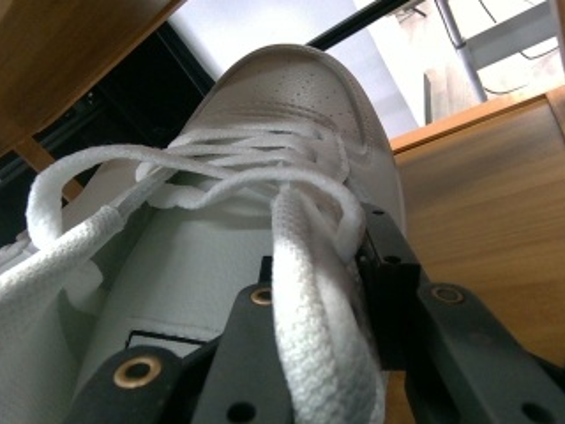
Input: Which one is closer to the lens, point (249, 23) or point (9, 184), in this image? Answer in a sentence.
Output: Measured from the camera, the closer of point (249, 23) and point (9, 184) is point (9, 184).
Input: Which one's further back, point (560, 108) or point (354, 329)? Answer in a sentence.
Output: Of point (560, 108) and point (354, 329), the one with the larger depth is point (560, 108).
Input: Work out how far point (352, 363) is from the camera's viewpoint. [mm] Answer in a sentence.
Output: From the lens, point (352, 363) is about 60 millimetres away.
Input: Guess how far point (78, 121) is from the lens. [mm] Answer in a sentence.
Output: The z-distance from the camera to point (78, 121) is 1441 millimetres.
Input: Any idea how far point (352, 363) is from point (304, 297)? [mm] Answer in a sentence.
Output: Between point (352, 363) and point (304, 297), the distance is 14 millimetres.
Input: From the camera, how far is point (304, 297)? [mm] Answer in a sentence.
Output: By my estimate, point (304, 297) is 69 millimetres from the camera.
